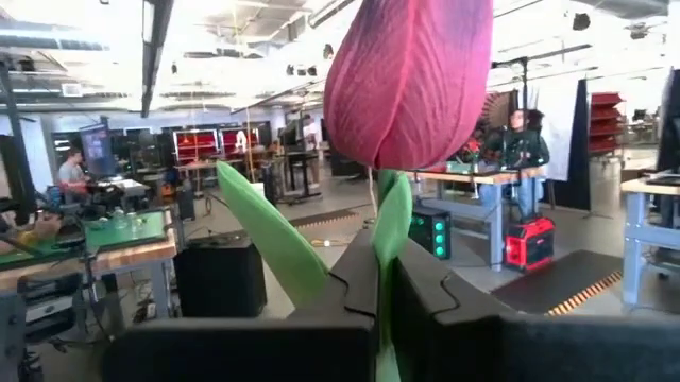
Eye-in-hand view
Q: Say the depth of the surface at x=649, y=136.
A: 4569 millimetres
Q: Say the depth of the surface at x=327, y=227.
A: 4721 millimetres
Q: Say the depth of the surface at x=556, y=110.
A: 4249 millimetres
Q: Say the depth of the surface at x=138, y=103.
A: 5420 millimetres
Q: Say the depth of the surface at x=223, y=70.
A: 5652 millimetres
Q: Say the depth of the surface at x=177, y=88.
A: 5552 millimetres
